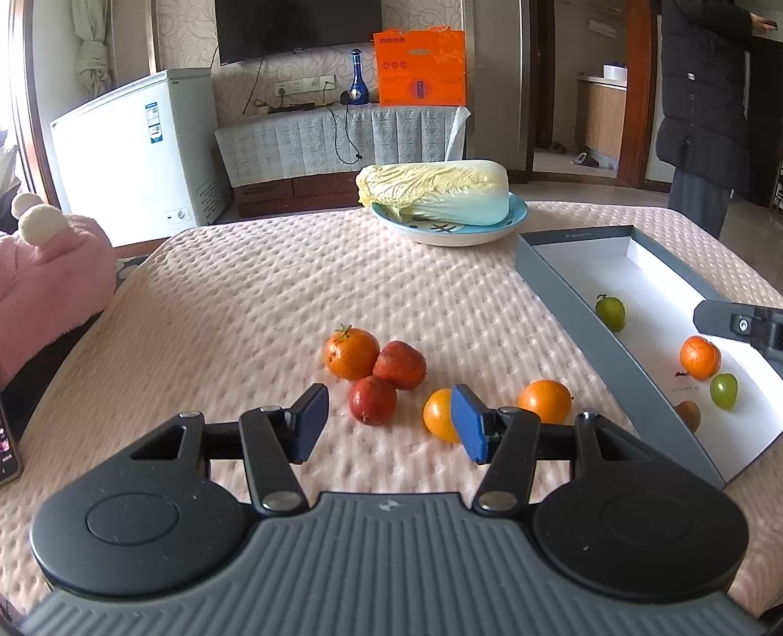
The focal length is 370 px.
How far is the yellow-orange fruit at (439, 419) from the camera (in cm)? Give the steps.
Actual size: about 3.1 cm
Opposite edges: (434, 391), (443, 441)
Size in the image = sqrt((443 - 434)^2 + (441 - 391)^2) = 51 px
Distance = focal length * actual size / size in the image = 370 * 3.1 / 51 = 22.5 cm
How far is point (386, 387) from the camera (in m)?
0.23
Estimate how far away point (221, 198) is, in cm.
184.9
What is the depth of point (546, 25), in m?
2.38
